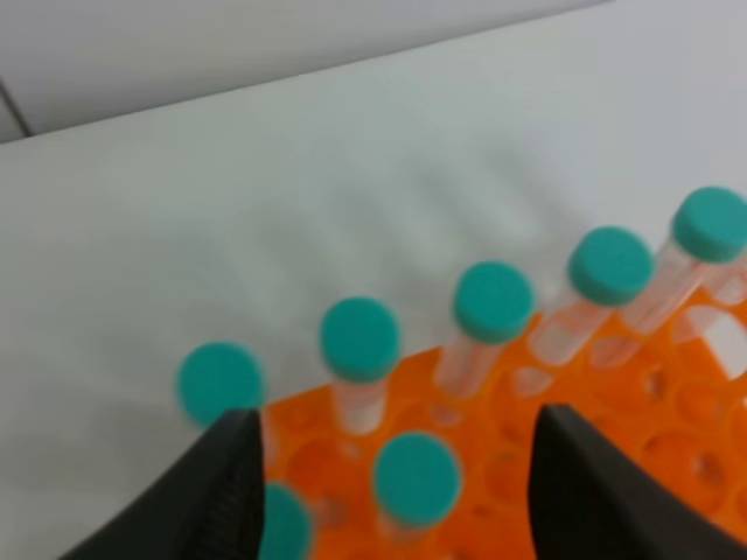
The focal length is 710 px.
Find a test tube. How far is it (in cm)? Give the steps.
Position in the image: (358, 343)
Edge pixels: (328, 366), (393, 366)
Span in the image = 393 - 328 = 65 px
Real span: about 1.6 cm
Distance = focal length * real span / span in the image = 710 * 1.6 / 65 = 17.5 cm
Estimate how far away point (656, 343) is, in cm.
27.2
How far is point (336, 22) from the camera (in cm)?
38.1
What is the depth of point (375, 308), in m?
0.182
